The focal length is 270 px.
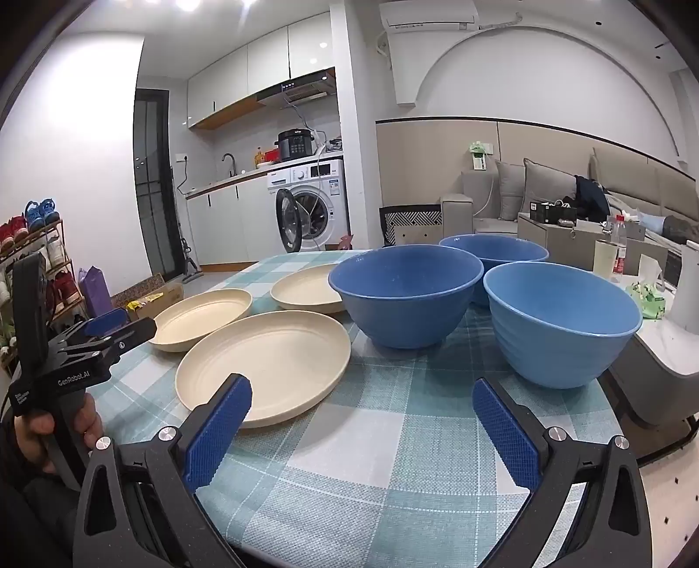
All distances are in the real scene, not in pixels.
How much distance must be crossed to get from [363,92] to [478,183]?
1131 millimetres

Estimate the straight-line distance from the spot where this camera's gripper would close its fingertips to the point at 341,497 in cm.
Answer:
9.3

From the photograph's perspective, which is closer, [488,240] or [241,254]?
[488,240]

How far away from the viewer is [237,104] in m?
1.831

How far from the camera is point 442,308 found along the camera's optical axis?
0.225 meters

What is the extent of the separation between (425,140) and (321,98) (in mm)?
1065

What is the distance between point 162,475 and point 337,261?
632 millimetres

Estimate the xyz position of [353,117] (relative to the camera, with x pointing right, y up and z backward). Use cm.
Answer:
(-6.1, 125.3, -150.1)

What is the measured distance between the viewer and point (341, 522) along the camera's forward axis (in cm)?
12.4

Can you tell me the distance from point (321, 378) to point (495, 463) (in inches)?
6.91

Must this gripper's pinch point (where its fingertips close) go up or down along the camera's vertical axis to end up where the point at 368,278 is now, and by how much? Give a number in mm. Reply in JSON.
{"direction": "up", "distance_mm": 67}

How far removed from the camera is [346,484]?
0.498 feet

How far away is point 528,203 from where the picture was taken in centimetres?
146.0

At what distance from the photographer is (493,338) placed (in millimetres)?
292

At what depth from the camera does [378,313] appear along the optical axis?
23.4cm

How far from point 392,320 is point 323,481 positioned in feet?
0.476

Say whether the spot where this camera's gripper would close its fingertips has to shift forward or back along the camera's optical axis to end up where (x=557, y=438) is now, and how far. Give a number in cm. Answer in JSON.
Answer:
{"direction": "back", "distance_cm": 7.0}

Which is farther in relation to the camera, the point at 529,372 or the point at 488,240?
the point at 488,240

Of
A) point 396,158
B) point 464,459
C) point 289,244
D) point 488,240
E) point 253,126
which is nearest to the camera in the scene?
point 464,459

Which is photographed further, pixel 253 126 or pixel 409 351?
pixel 253 126

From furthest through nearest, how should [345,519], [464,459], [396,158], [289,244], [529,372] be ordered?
[396,158] → [289,244] → [529,372] → [464,459] → [345,519]

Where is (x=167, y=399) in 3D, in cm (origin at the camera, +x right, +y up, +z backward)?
(-21.7, -10.8, -22.7)

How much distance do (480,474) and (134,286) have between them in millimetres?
1957

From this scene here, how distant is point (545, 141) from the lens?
153.0 cm

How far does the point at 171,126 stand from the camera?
5.835 ft

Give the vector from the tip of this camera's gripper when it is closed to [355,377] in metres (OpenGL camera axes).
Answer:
(-0.008, -0.038, -0.130)

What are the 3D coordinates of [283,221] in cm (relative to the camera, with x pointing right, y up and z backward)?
(-58.8, 60.3, -188.1)
